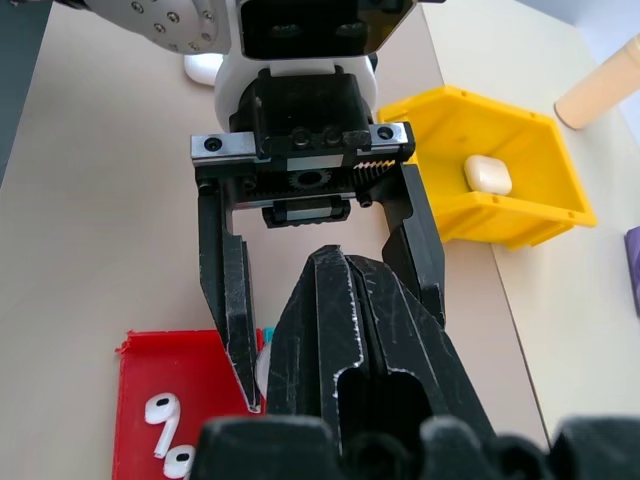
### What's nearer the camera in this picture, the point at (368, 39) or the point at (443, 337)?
the point at (443, 337)

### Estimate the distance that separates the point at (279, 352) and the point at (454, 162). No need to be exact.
about 15 inches

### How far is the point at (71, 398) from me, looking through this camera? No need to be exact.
about 8 inches

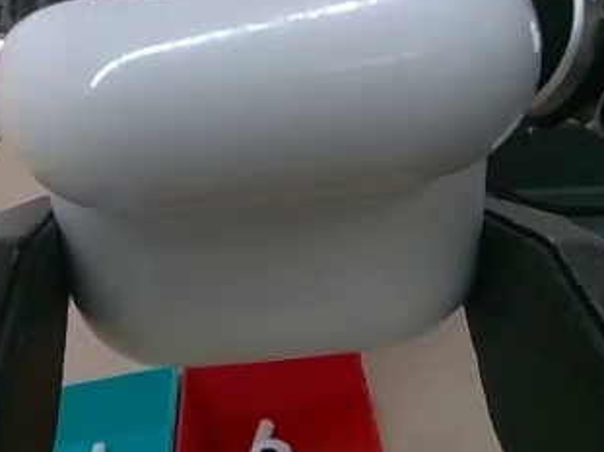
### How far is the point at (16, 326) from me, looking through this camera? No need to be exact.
about 3 inches

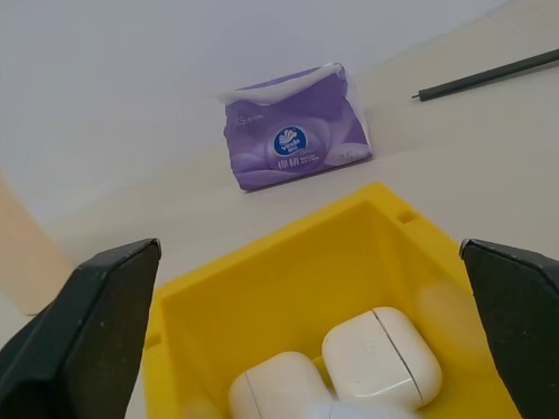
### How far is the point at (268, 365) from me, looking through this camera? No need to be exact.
about 7 inches

